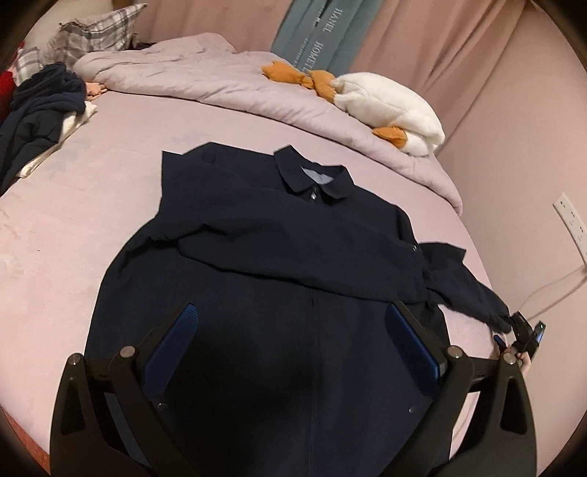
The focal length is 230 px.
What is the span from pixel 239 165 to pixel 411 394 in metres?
0.466

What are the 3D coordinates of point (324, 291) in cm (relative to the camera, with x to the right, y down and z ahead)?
(4.2, 6.8, 29.5)

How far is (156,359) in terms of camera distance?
65 mm

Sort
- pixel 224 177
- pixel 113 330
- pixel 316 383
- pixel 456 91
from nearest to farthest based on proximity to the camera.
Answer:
pixel 113 330, pixel 316 383, pixel 224 177, pixel 456 91

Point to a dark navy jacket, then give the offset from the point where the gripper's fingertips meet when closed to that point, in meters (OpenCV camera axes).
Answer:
[278, 250], offset (-0.016, -0.024, 0.134)

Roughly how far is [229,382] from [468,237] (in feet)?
2.781

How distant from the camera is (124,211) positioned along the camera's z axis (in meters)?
0.262

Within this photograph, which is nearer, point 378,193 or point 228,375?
point 228,375

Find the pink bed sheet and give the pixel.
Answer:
[55,235]

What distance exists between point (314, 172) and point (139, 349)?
0.442m

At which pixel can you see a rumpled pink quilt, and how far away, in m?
(206,73), 0.546 m

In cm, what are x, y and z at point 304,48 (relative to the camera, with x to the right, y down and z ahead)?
(6.6, -108.6, 92.9)

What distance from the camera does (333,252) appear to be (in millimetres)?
284

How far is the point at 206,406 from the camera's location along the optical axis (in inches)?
6.29

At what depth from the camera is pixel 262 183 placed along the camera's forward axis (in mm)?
381

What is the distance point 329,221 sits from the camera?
12.07 inches

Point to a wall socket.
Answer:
(572, 224)

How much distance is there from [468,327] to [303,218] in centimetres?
44.5

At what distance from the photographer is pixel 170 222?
0.232m

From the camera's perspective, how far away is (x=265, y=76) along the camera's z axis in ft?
2.363
